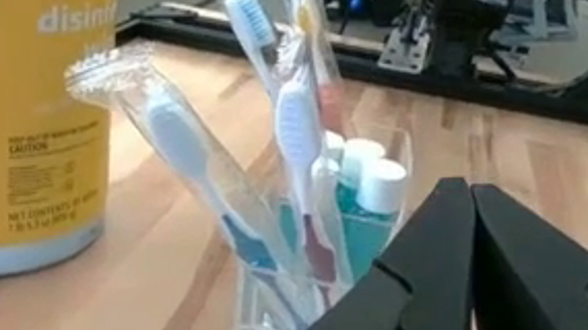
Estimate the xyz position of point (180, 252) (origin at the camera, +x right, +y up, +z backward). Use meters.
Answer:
(-0.066, -0.052, -0.429)

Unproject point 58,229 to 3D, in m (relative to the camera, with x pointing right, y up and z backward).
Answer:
(-0.127, -0.034, -0.400)

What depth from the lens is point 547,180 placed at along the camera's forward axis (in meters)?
0.563

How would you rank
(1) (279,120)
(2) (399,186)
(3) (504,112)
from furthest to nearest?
(3) (504,112)
(2) (399,186)
(1) (279,120)

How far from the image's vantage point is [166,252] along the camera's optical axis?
0.428 m

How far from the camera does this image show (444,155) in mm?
586

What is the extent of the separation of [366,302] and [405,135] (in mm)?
557

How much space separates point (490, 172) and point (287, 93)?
400 mm

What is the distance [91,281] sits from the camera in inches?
15.67

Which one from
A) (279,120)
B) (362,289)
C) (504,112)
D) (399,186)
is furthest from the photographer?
(504,112)

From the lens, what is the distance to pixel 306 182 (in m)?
0.231

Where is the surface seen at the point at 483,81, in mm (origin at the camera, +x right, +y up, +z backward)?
(218, 95, -742)

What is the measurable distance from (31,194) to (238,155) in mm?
194

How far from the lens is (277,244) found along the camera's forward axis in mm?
272

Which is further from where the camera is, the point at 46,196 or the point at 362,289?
the point at 46,196

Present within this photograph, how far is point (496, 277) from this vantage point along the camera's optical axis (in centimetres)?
8.3

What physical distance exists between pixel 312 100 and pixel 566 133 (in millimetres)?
539

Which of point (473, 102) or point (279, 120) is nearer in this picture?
point (279, 120)

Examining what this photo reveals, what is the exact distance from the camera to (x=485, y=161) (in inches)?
23.06

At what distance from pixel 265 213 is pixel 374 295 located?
19.9 centimetres

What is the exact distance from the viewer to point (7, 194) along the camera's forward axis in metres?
0.375

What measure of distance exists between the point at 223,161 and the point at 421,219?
0.159 meters

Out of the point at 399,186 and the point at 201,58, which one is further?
the point at 201,58
